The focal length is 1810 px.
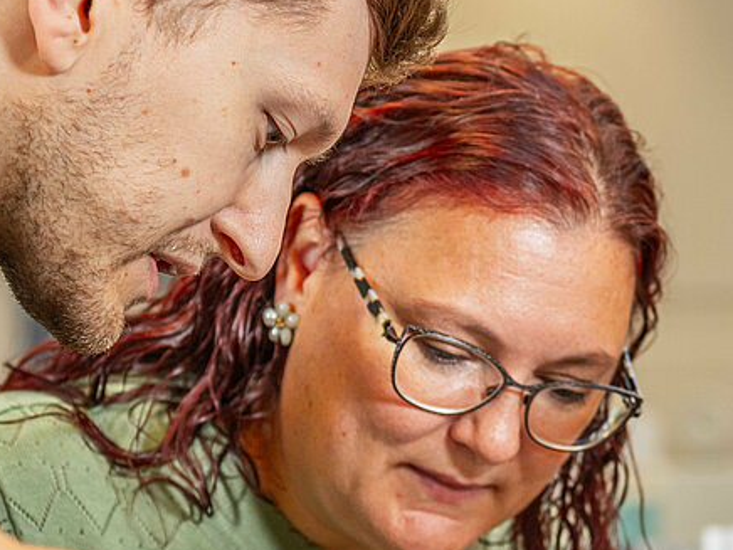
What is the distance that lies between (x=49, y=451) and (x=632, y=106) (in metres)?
4.26

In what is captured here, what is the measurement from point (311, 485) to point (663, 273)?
1.06 ft

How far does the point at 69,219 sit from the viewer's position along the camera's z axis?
2.73 ft

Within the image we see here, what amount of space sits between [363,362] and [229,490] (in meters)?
0.17

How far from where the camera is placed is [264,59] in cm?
82

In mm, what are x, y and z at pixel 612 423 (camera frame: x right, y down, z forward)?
(180, 108, 1306)

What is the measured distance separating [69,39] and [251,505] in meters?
0.59

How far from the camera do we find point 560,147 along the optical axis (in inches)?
48.6

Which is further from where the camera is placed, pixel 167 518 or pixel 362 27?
pixel 167 518

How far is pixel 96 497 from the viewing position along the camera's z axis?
125 cm

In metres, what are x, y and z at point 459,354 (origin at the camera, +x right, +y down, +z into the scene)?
(0.06, 0.05, 1.19)

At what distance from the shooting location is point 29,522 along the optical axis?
120 centimetres

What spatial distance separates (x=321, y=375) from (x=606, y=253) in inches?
8.3

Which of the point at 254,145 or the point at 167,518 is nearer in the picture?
the point at 254,145

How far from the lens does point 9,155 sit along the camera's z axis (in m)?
0.80

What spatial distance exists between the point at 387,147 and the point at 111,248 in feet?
1.37

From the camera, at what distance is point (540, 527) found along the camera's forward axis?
143 cm

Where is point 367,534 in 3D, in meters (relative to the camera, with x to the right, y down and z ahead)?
(0.00, 0.18, 1.25)

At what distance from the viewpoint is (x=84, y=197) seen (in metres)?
0.82

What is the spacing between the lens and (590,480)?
1.41m
